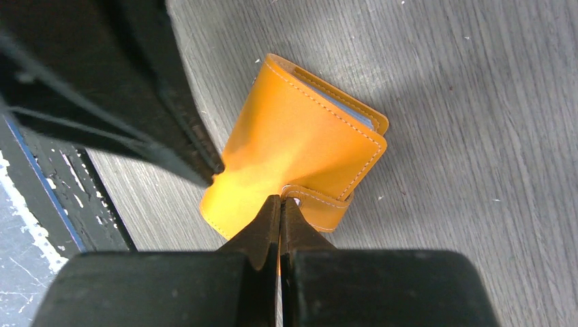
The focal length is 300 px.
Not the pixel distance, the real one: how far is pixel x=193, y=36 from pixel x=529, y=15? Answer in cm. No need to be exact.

about 17 centimetres

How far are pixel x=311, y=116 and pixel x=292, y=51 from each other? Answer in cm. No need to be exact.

about 4 centimetres

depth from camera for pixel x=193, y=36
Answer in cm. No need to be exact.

about 18 centimetres

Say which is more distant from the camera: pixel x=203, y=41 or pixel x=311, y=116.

pixel x=203, y=41

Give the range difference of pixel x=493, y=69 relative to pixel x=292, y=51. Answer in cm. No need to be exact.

about -3 centimetres

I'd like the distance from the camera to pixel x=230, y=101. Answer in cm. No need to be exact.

about 18 centimetres

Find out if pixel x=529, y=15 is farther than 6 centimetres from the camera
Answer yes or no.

yes

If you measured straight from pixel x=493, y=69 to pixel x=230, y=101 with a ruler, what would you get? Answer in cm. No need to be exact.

about 14 centimetres

